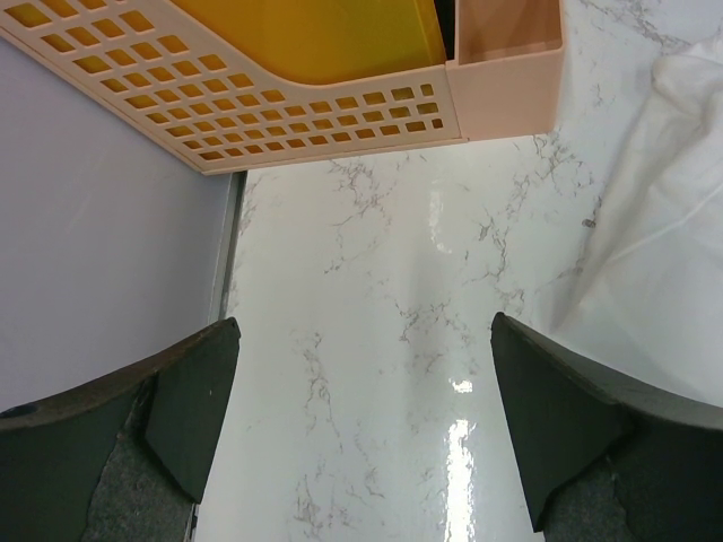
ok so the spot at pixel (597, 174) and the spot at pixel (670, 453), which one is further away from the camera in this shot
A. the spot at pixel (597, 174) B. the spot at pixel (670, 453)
A. the spot at pixel (597, 174)
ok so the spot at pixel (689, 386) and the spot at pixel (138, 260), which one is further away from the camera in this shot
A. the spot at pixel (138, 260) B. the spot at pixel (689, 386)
A. the spot at pixel (138, 260)
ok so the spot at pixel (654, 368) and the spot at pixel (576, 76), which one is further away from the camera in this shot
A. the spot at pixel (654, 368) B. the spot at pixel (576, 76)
B. the spot at pixel (576, 76)
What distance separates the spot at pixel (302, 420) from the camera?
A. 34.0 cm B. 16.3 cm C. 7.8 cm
A. 34.0 cm
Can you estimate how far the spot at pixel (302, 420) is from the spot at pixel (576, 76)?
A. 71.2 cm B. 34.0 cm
B. 34.0 cm
